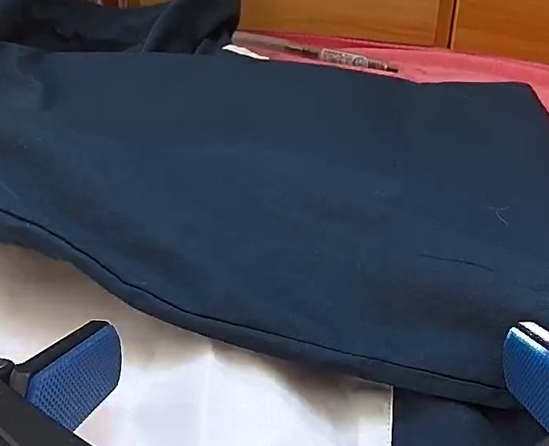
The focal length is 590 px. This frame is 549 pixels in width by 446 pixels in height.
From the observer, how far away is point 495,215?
0.18m

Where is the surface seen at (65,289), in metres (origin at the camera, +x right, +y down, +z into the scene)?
(-0.066, 0.021, 0.181)

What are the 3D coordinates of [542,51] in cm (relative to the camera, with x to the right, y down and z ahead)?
(20.3, -12.9, 41.3)

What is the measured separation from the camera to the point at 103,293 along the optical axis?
0.586 ft

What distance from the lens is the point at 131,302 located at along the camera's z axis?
0.15m

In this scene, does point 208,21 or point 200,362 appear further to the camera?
point 208,21

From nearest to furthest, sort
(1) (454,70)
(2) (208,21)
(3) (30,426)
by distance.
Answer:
(3) (30,426), (2) (208,21), (1) (454,70)

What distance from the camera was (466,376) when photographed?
140 mm

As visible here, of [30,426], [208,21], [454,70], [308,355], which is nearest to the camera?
[30,426]

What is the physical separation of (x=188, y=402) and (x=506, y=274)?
3.62 inches

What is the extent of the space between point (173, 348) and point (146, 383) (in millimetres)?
13

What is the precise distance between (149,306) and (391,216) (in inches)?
2.99

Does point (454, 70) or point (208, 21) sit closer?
point (208, 21)

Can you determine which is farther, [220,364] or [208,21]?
[208,21]

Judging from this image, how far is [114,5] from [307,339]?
0.39 meters

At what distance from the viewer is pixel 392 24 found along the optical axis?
0.43 metres

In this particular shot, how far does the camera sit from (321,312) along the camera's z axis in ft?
0.51

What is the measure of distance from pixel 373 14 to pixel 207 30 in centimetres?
13.9

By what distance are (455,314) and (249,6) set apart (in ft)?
1.13

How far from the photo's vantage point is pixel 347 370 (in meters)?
0.15

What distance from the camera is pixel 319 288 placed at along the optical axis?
16.0 cm

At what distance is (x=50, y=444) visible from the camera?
71mm

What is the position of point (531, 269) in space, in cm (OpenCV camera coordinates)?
(7.2, 1.4, 15.8)
